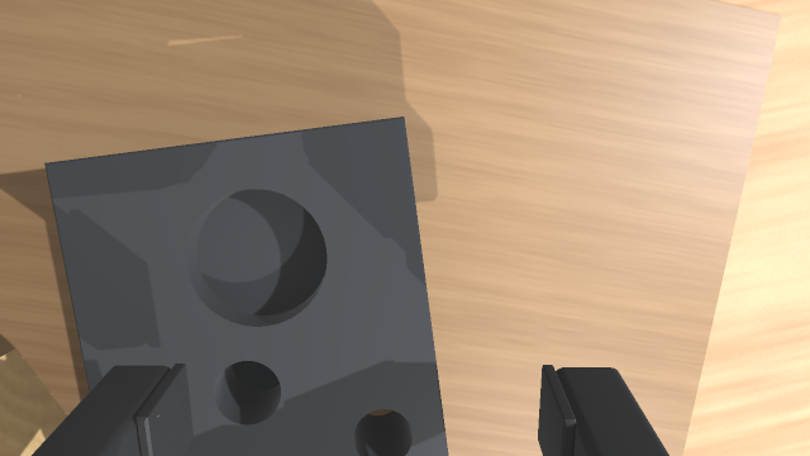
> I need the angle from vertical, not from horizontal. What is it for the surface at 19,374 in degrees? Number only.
0
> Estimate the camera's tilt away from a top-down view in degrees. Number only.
8
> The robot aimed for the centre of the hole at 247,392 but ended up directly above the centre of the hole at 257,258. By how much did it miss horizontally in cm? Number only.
3
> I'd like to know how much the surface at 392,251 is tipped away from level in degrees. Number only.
0
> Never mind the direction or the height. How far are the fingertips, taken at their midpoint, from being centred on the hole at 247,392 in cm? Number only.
3
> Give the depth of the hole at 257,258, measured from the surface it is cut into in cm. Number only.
1
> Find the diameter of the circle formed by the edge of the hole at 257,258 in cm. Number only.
3
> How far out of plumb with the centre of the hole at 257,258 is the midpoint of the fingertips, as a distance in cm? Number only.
4
